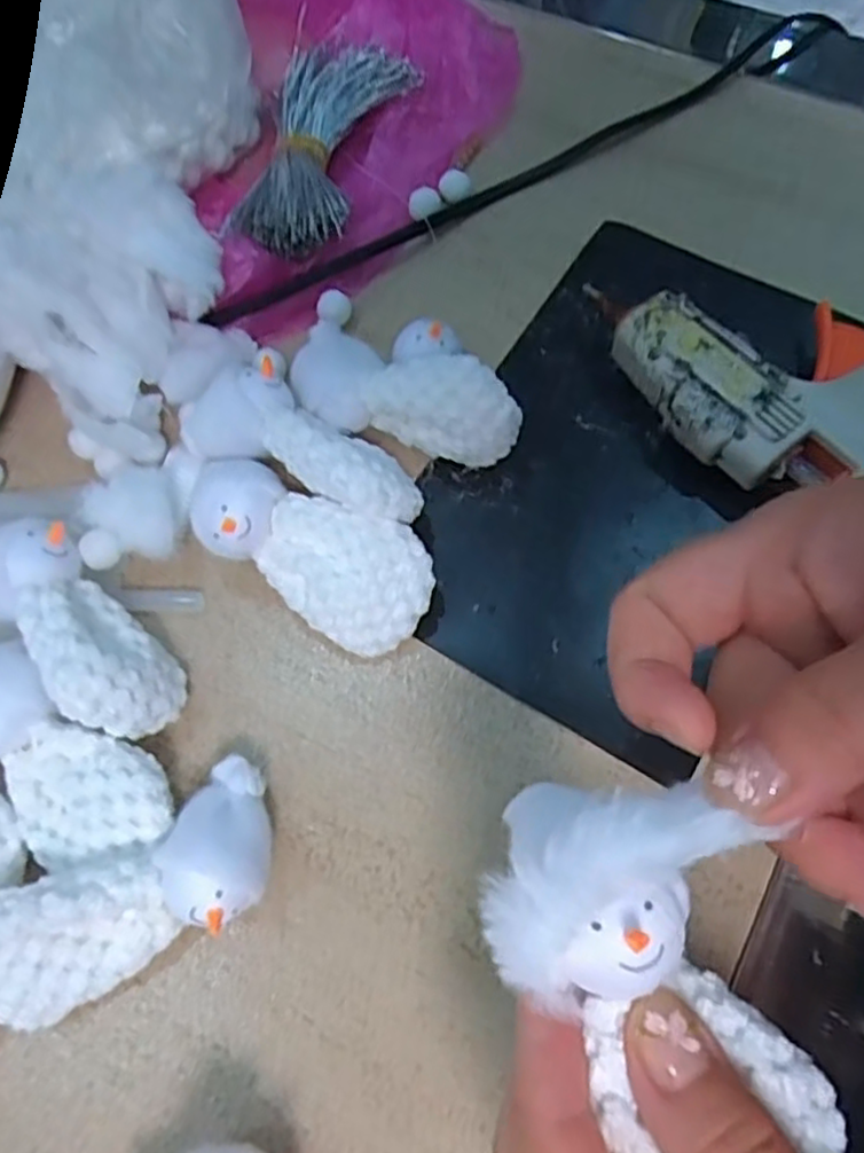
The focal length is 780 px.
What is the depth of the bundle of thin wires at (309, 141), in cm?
31.7
